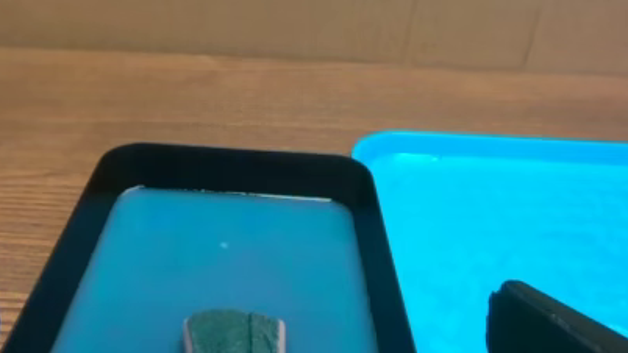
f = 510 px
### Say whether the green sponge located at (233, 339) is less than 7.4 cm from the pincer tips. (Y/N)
N

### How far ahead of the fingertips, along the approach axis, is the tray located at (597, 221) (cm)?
Roughly 22.9 cm

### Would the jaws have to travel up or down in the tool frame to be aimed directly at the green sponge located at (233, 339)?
Down

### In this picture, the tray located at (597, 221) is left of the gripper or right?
Right

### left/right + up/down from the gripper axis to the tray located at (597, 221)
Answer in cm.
25.8 cm to the right, 15.4 cm down

